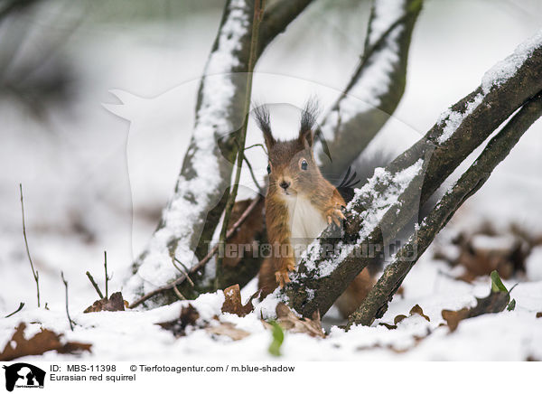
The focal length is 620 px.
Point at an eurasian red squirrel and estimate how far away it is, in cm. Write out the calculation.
Position in the image: (298, 208)
Endpoints: (264, 107), (345, 316)
Size in pixels = √((345 − 264)² + (316 − 107)²) = 224 px
Real size ≈ 19.0 cm
Depth = focal length × real size ÷ size in pixels = 620 × 19.0 ÷ 224 = 52.6 cm
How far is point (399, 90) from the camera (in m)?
0.566
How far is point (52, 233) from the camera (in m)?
0.678
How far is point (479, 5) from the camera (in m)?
0.595
